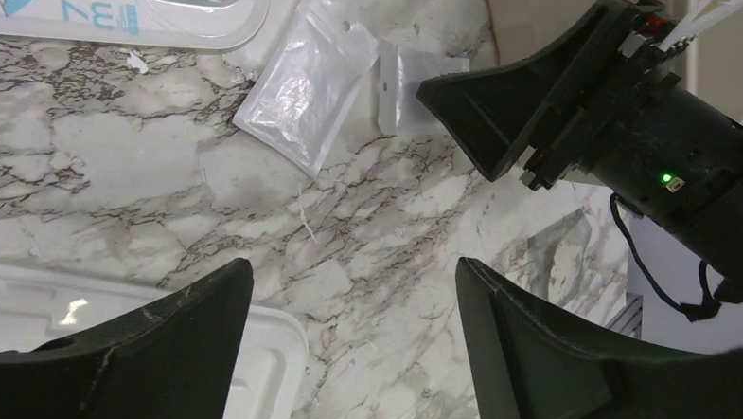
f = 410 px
1. Would a rightward sideways sweep of the gripper, in the camera's view, be the direction that could clip the lid seen at <33, 305>?
no
2. Which image direction, left or right, takes a centred tool away from the lid seen at <33, 305>?
right
